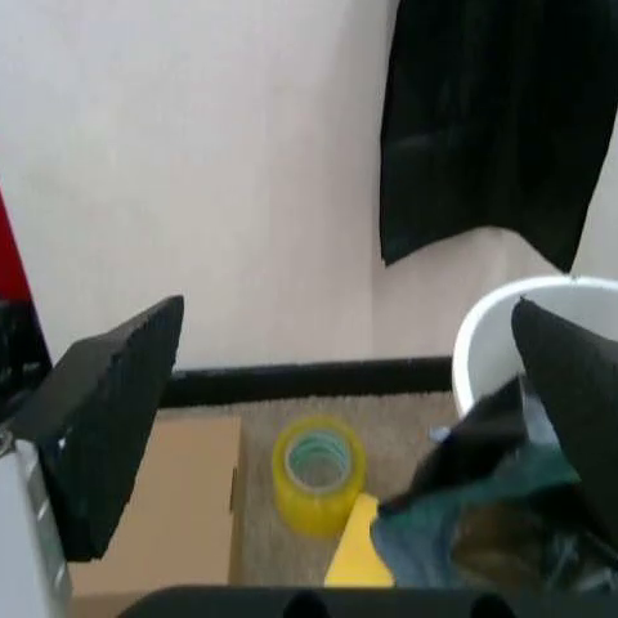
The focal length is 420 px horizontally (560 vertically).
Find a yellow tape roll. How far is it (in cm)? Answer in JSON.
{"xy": [312, 502], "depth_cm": 50.6}
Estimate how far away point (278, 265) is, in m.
0.588
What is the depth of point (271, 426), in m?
0.639
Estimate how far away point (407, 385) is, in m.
0.679
